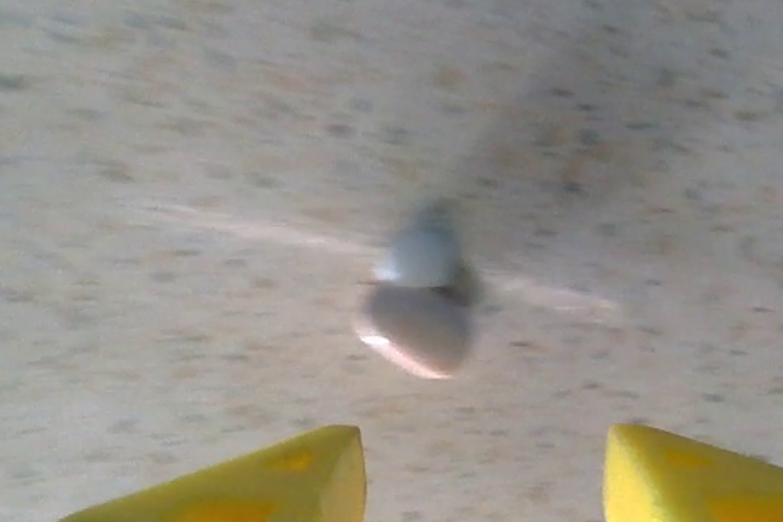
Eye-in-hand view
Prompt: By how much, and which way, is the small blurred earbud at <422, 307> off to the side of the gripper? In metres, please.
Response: 0.011 metres left

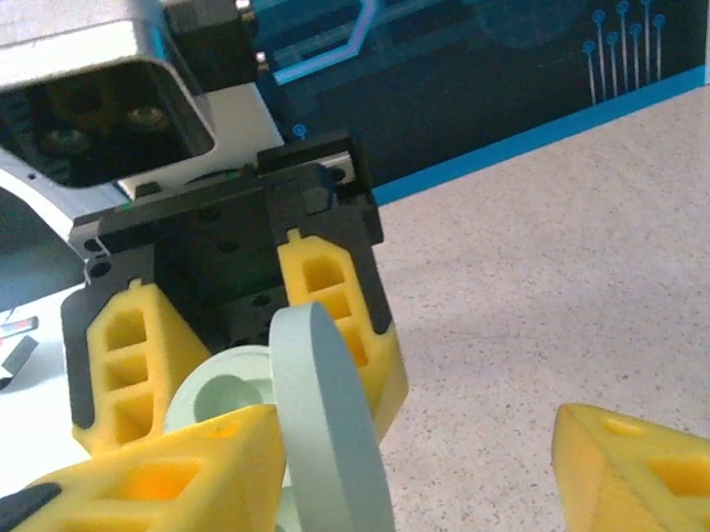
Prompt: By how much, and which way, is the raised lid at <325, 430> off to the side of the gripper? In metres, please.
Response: 0.015 metres left

